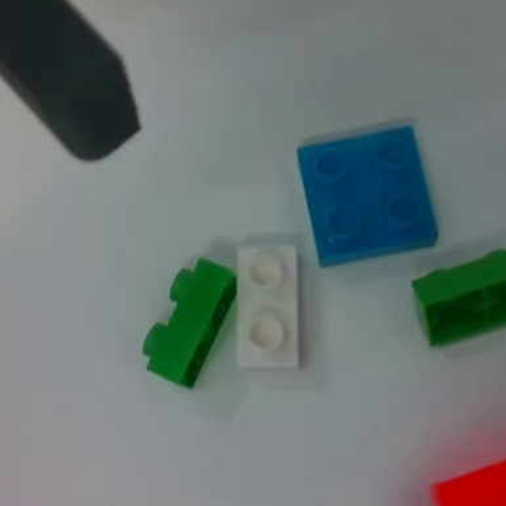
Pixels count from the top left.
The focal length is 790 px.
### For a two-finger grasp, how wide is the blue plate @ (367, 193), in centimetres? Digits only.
3.1

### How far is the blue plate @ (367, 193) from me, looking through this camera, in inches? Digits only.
8.1

